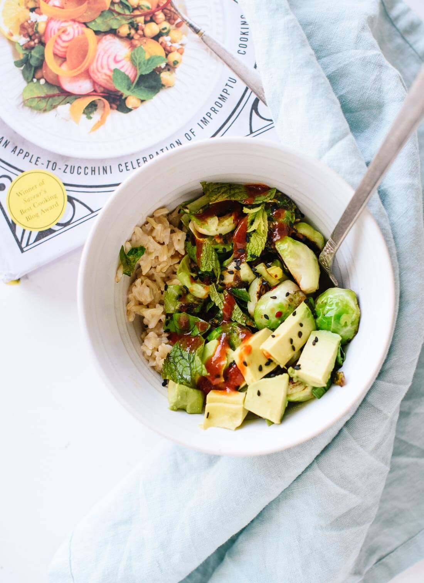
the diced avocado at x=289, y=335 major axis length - 0.033 m.
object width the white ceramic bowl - 0.169 m.
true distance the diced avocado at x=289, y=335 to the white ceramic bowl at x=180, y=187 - 0.103 m.
